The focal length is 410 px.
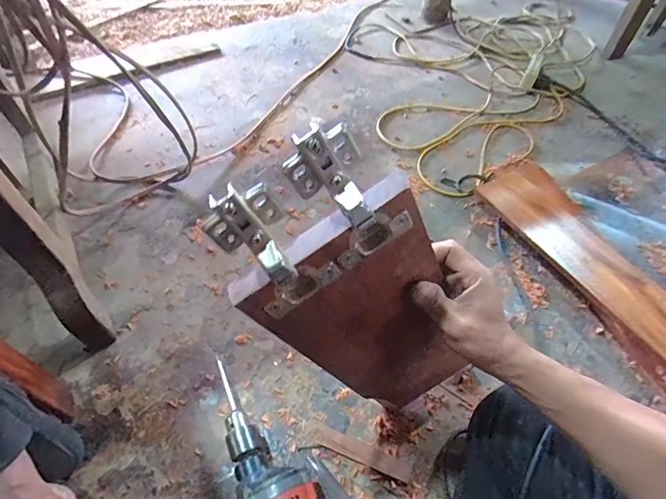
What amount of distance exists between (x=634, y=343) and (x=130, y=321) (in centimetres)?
81.2

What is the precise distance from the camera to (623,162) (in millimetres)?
967

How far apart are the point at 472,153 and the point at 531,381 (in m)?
0.70

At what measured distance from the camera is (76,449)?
53.2 centimetres

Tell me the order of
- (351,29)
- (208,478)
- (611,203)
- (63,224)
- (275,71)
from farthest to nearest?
(351,29) → (275,71) → (611,203) → (63,224) → (208,478)

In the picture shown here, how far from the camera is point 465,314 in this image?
37.6 cm

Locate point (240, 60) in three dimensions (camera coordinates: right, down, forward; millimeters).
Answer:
(-268, -548, 1191)

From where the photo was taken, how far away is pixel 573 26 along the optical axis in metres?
1.39

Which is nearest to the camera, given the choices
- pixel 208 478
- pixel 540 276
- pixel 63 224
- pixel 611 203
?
pixel 208 478

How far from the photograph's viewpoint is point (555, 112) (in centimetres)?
109.3

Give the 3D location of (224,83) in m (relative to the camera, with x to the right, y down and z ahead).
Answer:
(-0.295, -0.451, 1.114)

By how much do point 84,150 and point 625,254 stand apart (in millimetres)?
1182

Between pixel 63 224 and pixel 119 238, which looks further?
pixel 119 238

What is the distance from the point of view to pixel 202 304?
2.323 feet

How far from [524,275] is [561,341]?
133 mm

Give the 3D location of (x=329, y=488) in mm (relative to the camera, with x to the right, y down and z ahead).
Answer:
(-5, 317, 544)

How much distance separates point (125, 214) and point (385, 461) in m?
0.66

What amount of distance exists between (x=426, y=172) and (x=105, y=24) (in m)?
1.60

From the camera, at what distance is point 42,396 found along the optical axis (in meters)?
0.52

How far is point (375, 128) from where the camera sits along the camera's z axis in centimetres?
101.4

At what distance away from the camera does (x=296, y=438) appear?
58.4 cm

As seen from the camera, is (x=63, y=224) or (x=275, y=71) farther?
(x=275, y=71)

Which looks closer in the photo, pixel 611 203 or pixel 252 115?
pixel 611 203
